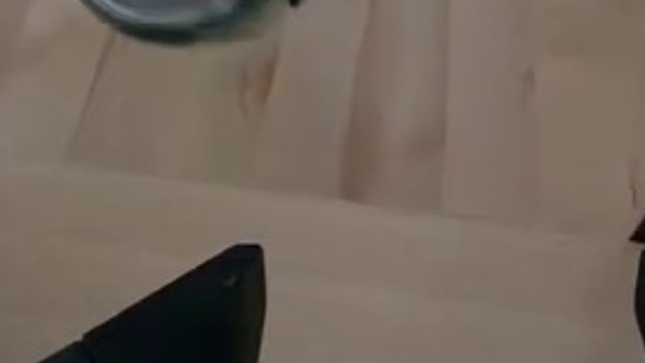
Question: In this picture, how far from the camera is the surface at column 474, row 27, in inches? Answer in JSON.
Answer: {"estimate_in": 16.3}

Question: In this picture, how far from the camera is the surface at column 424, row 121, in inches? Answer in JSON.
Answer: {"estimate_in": 15.2}

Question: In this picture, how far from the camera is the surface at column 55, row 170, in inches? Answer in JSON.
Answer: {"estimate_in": 8.2}

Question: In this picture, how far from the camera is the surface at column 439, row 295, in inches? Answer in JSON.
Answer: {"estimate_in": 7.4}

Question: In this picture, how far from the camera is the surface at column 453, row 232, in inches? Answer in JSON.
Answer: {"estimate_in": 7.7}

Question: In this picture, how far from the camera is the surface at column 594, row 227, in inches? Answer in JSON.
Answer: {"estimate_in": 13.9}

